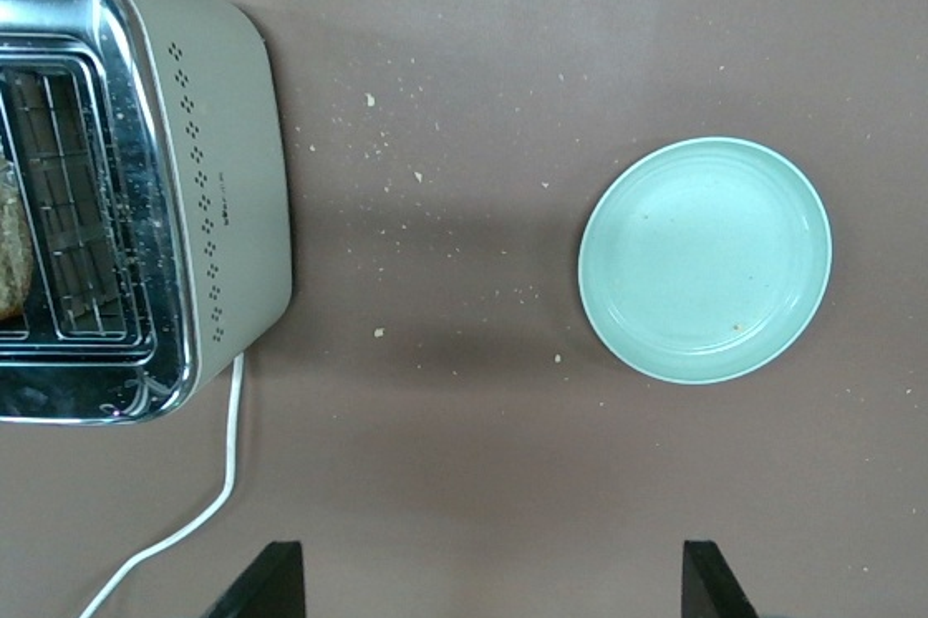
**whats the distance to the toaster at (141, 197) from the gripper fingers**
27.2 centimetres.

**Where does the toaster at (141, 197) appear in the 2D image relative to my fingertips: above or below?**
Above.

